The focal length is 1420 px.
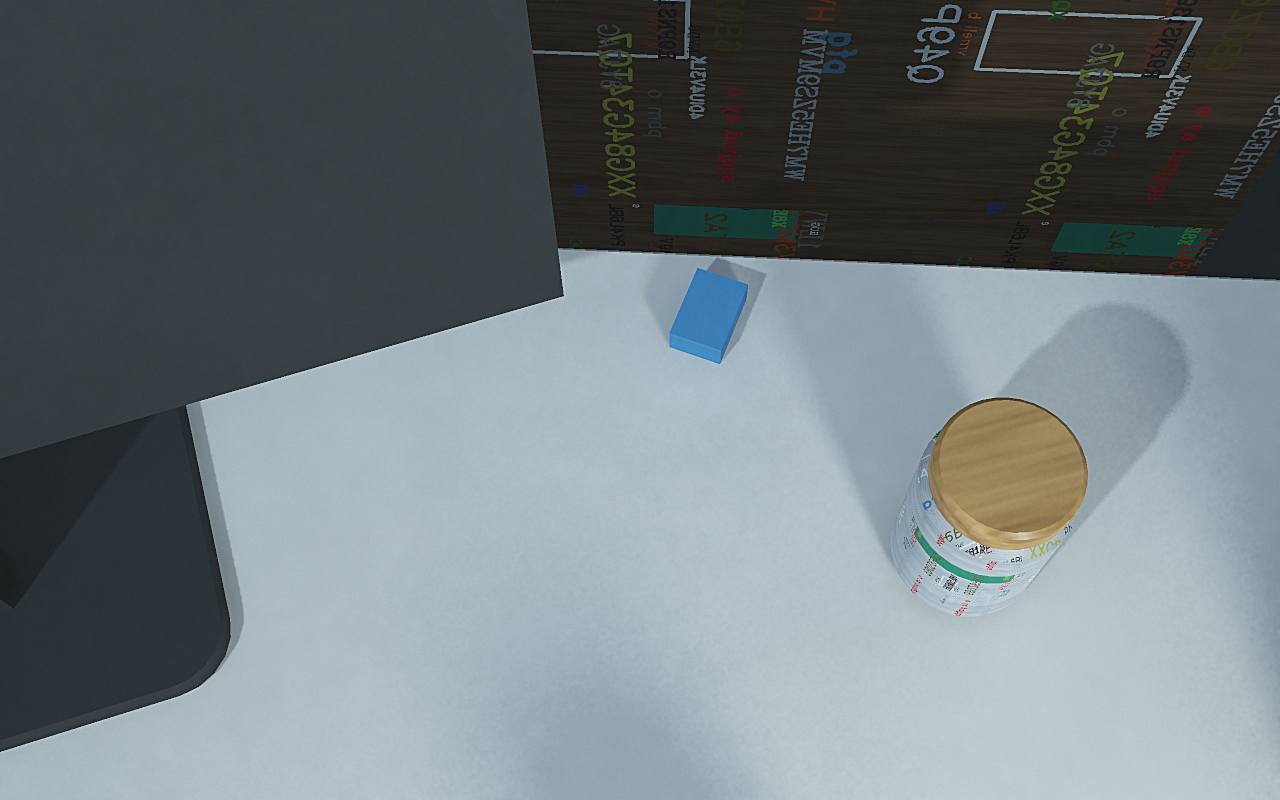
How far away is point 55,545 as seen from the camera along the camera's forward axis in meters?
0.596

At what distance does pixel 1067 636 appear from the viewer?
1.918ft

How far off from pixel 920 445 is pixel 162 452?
329 millimetres

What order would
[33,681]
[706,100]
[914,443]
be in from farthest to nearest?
[706,100], [914,443], [33,681]

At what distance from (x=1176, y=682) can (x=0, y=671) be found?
476mm

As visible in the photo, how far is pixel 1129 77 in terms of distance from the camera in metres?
1.010

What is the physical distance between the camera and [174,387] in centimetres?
52.3

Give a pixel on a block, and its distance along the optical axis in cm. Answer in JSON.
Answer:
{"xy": [708, 315], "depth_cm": 63.4}

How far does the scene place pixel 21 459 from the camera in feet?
2.011

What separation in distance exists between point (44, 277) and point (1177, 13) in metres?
0.774

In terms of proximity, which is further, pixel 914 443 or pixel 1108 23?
pixel 1108 23

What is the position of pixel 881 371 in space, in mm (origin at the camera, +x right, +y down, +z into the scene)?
(108, -13, 636)

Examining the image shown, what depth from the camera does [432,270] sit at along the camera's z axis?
50.8 cm

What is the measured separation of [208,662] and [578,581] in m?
0.153

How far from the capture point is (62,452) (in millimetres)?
614

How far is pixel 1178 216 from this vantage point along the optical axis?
1.167 metres

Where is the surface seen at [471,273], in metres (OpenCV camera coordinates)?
(-0.061, -0.046, 0.518)
